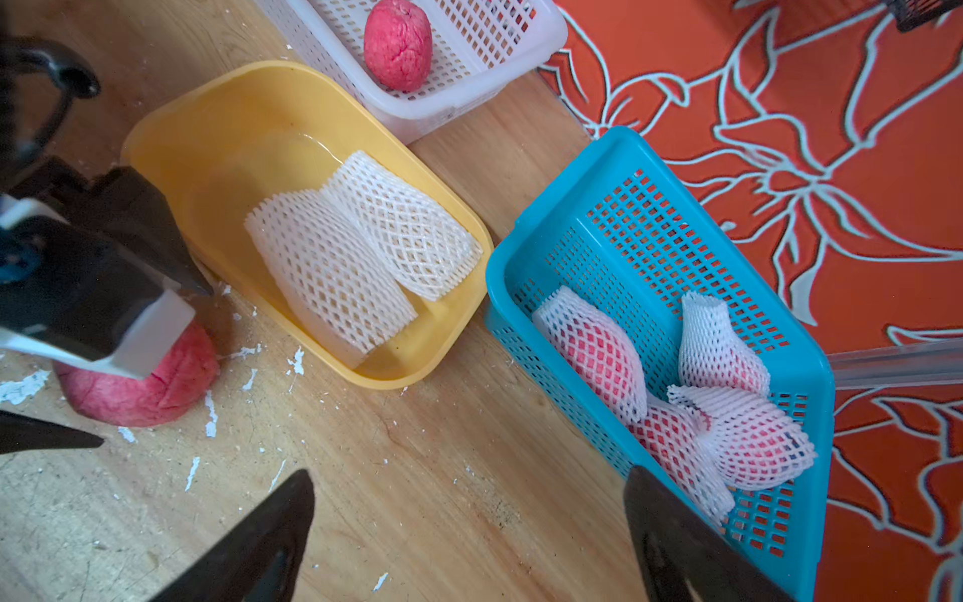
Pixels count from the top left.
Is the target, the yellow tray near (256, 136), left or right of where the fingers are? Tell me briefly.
Confirmed: left.

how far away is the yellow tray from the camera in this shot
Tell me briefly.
Its depth is about 0.295 metres.

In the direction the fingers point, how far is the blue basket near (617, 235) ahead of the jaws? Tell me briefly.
Estimated 0.339 metres.

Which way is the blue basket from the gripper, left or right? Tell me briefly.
Pretty sure it's right.

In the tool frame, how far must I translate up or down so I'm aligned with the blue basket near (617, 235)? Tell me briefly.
You'd move 0.037 metres down.

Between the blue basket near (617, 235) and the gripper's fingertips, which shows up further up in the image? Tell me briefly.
The blue basket near (617, 235) is further up in the image.

